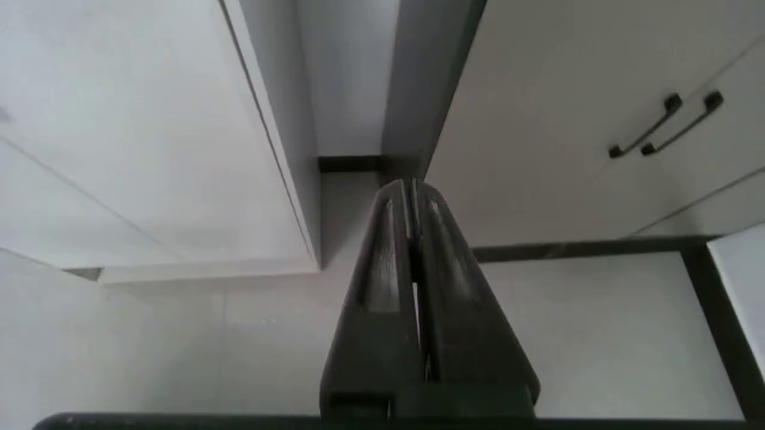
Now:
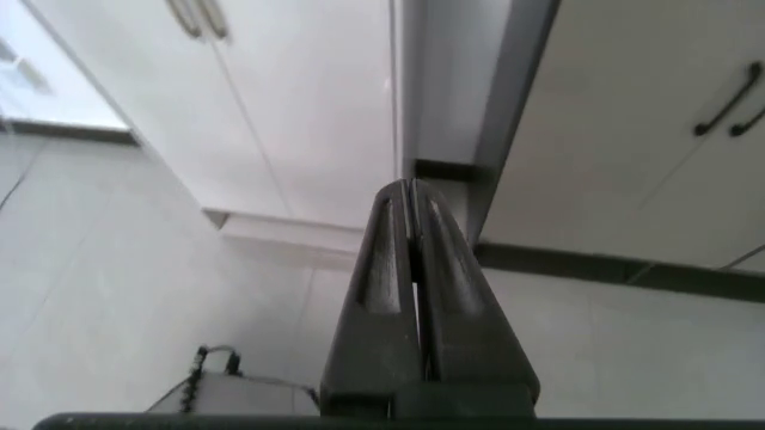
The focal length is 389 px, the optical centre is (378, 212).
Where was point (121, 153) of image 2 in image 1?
out of view
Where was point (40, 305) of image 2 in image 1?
out of view
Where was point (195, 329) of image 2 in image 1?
hidden
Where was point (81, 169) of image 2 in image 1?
out of view
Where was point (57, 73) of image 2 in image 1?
out of view
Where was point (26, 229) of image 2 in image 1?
out of view
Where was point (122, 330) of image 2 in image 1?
out of view
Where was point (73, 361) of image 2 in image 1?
out of view
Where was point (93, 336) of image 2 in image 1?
out of view
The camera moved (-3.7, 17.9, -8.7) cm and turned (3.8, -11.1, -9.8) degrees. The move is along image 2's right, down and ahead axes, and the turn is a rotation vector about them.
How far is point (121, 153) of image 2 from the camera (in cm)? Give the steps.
Match in image 1: out of view, so can't triangulate
Depth ≈ 133.1 cm
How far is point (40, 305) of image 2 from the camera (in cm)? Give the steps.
Match in image 1: out of view, so can't triangulate
Depth ≈ 109.3 cm
